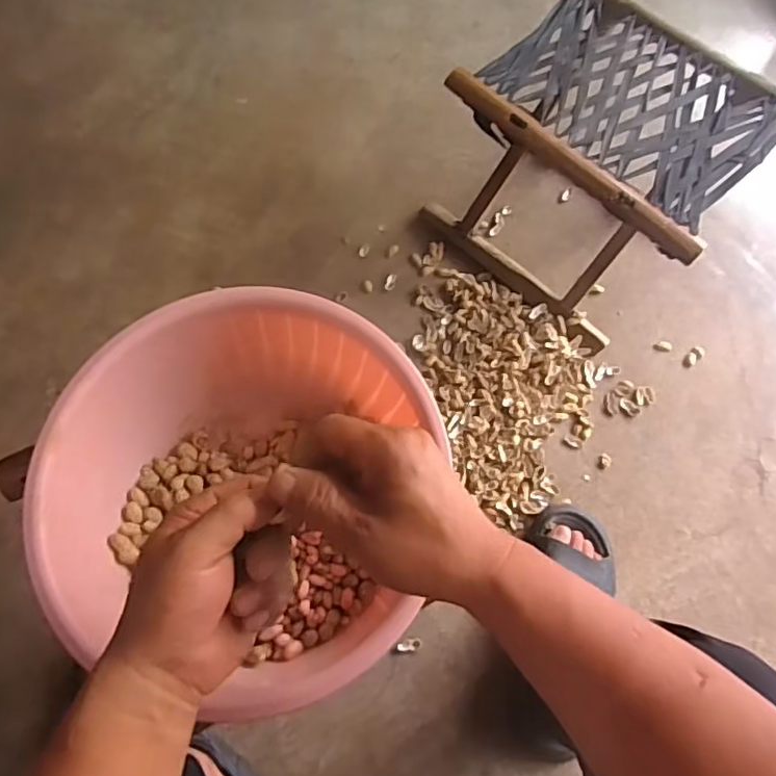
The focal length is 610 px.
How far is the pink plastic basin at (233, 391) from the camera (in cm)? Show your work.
Edges: (235, 286), (235, 723)
True size ≈ 36.1 cm
Apparent size = 723 − 286 = 437 px
Distance = focal length × true size / apparent size = 610 × 36.1 / 437 = 50.4 cm
